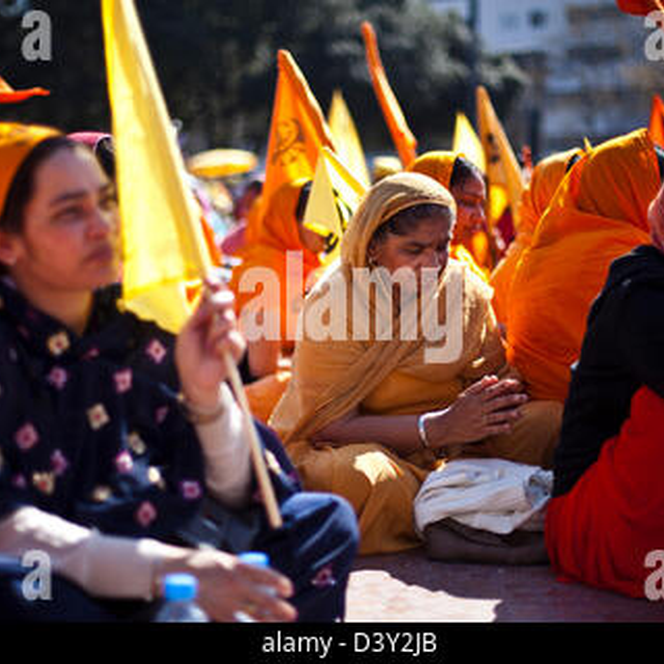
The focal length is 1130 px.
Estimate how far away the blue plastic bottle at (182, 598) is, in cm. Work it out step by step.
Edge pixels: (154, 618), (209, 618)
Actual size ≈ 11.3 cm
Size in the image = 209 − 154 = 55 px
Distance = focal length × actual size / size in the image = 1130 × 11.3 / 55 = 232.2 cm
